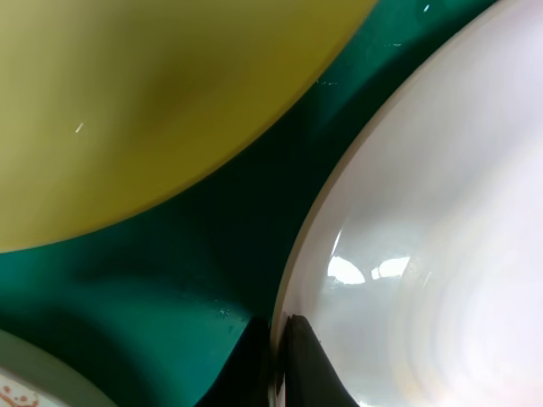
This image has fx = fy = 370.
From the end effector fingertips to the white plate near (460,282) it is 2.1 inches.
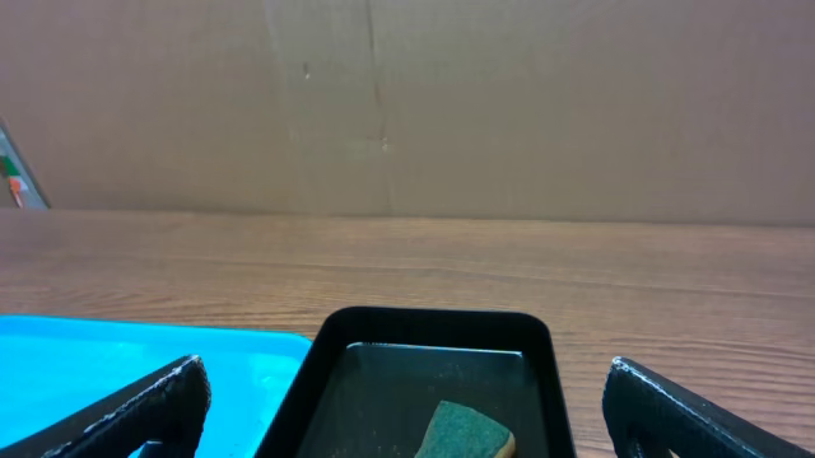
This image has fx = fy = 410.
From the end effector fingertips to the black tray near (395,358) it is 11.1 inches.
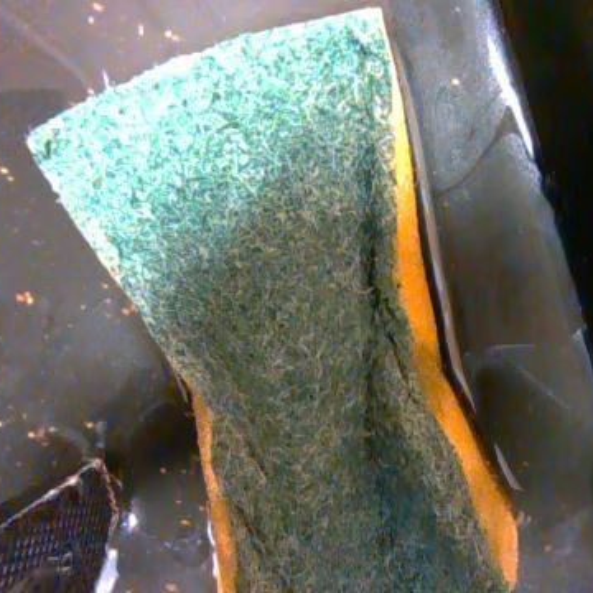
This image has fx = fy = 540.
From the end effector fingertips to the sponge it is 2.3 inches.
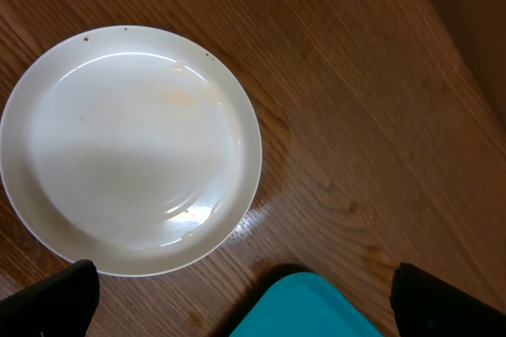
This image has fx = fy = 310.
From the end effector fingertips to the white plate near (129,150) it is 7.2 inches.
